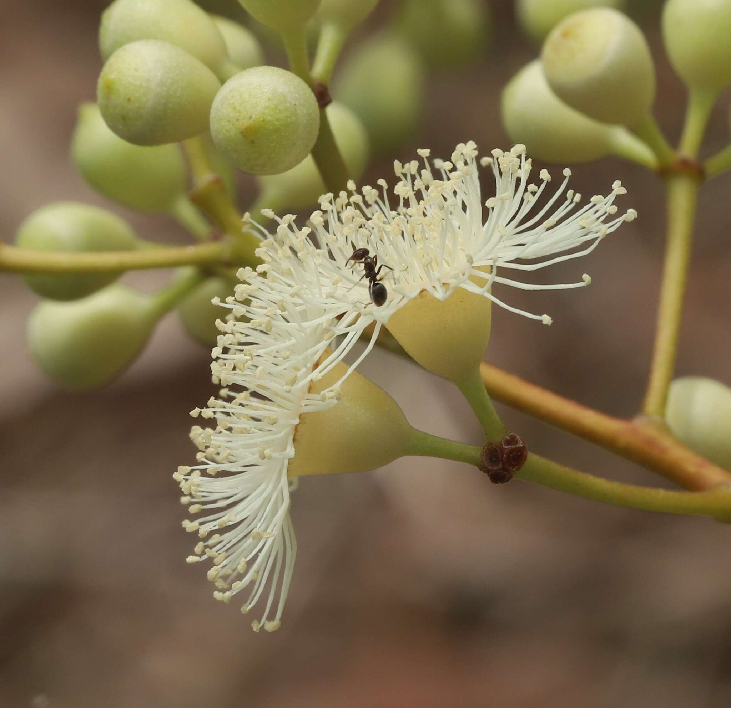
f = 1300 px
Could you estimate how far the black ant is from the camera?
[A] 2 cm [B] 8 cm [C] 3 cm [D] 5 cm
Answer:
B
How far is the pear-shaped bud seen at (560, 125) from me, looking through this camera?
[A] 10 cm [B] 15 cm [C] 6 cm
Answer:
A
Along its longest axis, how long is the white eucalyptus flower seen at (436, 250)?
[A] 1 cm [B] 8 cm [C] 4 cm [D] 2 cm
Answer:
D
